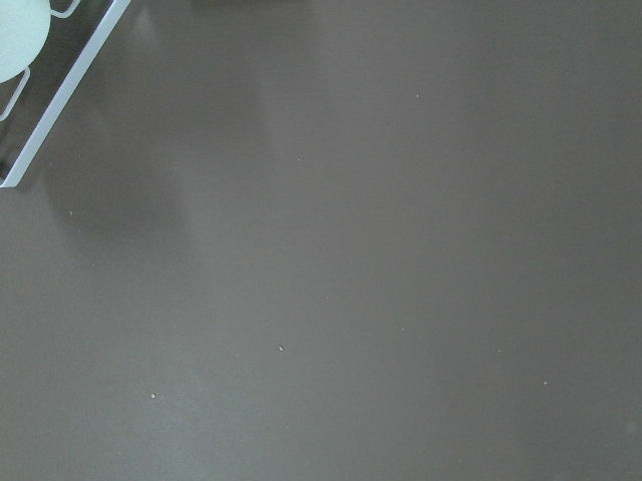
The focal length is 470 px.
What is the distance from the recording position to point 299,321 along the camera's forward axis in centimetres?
35.3

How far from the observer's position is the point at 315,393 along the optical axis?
361mm

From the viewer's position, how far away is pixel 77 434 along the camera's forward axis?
0.383 meters

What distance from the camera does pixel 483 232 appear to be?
0.332 meters

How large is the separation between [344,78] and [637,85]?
0.196m

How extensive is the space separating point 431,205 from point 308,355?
0.476 feet

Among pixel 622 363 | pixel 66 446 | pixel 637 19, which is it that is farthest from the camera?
pixel 66 446

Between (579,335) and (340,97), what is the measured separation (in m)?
0.242

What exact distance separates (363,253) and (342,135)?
86 mm

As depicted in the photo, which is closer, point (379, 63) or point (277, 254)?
point (379, 63)

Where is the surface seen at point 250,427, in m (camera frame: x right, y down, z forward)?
(-0.056, 0.146, 0.369)

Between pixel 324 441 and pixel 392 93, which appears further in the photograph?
pixel 324 441

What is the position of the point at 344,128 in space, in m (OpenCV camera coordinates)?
(0.016, -0.081, 0.329)

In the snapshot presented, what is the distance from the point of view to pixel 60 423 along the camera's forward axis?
1.256 feet

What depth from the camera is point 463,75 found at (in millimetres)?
318

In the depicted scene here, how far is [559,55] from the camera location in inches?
12.24

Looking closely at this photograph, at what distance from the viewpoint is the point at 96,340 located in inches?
14.54

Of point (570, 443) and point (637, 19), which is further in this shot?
point (570, 443)

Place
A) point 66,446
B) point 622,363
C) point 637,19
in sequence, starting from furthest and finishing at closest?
point 66,446, point 622,363, point 637,19

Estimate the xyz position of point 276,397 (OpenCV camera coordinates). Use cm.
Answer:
(-3.5, 12.0, 36.4)

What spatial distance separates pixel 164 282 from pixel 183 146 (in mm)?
104

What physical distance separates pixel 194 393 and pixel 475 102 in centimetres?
30.2

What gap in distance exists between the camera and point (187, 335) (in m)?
0.362
